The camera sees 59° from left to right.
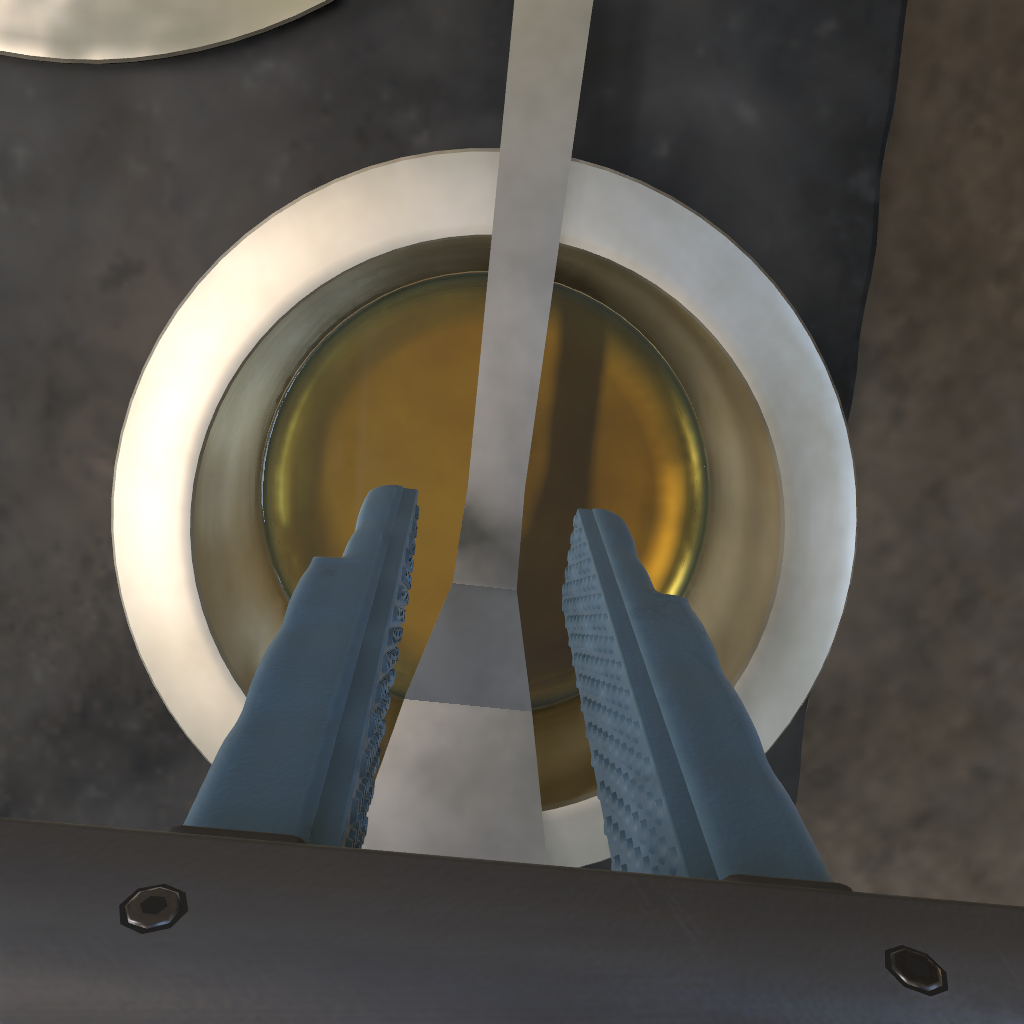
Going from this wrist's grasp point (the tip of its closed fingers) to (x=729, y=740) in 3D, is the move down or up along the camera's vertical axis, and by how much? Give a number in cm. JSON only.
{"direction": "down", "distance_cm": 2.2}

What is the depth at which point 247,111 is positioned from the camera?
11.05 inches

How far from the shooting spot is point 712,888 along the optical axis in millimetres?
77

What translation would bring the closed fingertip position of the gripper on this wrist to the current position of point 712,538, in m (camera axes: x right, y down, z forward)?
(0.070, 0.001, 0.086)

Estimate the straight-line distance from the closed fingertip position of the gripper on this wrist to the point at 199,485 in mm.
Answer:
81

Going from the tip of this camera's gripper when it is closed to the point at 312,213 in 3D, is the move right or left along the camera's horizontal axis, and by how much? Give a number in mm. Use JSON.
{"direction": "left", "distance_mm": 43}

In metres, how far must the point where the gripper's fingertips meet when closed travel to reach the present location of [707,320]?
0.079

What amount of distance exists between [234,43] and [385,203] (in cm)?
10.5

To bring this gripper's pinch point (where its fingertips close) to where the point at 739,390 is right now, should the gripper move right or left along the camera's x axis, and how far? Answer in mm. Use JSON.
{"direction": "right", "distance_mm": 65}

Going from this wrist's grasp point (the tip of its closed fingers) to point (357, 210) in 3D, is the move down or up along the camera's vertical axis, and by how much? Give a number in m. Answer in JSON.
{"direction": "up", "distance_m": 0.080}

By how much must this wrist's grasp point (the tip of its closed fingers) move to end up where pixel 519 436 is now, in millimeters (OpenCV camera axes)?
(6, -27, 15)

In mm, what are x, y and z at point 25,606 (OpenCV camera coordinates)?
(-164, 32, 305)

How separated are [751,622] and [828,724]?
0.536 feet

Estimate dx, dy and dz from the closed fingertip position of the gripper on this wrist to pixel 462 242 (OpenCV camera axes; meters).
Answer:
(-0.008, -0.077, 0.024)

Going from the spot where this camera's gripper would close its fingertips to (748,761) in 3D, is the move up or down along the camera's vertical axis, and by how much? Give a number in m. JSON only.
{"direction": "down", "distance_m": 0.024}

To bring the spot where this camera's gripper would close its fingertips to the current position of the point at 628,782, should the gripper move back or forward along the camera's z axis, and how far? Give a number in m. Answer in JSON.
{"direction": "back", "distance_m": 0.086}

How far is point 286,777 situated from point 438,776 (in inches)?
5.93

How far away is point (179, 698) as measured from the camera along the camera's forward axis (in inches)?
9.41

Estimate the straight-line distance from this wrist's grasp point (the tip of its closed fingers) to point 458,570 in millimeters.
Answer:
21

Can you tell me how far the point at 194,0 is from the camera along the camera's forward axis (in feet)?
0.894
